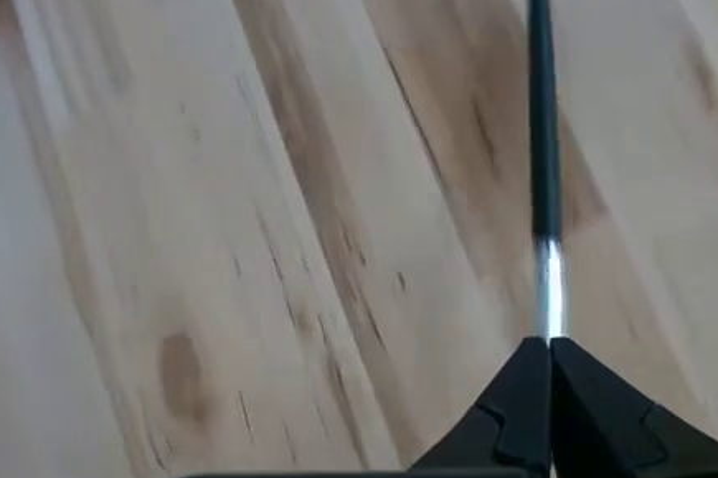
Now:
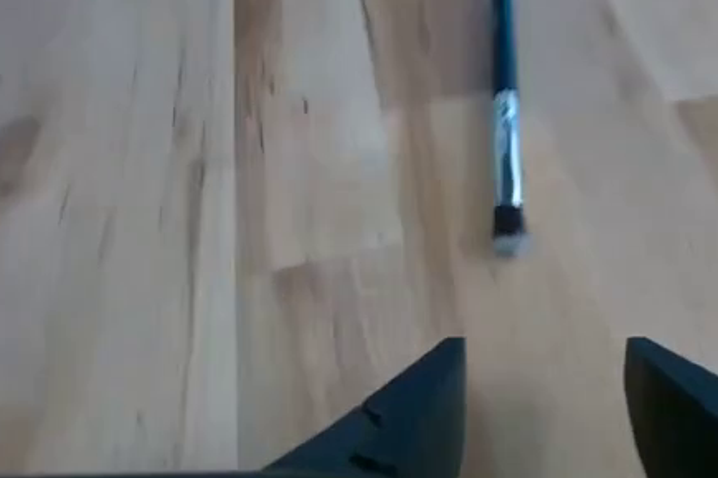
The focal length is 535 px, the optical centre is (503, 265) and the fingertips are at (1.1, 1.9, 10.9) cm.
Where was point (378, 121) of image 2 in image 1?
[477, 290]
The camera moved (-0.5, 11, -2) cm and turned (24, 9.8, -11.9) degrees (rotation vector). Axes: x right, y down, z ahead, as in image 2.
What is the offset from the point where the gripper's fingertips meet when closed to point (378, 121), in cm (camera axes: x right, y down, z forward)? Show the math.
Match in image 1: (477, 290)
Lens distortion: small
Without the rotation = (477, 290) rotated by (-24, -9.8, 11.9) degrees = (343, 519)
Parallax in y = 519 − 121 = 398 px
Pixels from centre = 519 − 265 = 254 px
Depth = (focal length × move down − pixels from centre × move ahead) / parallax = (535 × 11 − 254 × (-2)) / 398 = (5885 − (-508)) / 398 = 6393 / 398 = 16.1 cm
Right of the camera = (x − centre x) × depth / focal length = (378 − 503) × 16.1 / 535 = -3.8 cm
Down from the camera = (y − centre y) × depth / focal length = (121 − 265) × 16.1 / 535 = -4.3 cm
From the fingertips = (right, down, depth) − fingertips = (-3.8, -4.3, 16.1) − (1.1, 1.9, 10.9) = (-4.9, -6.2, 5.2) cm
Between the fingers? no
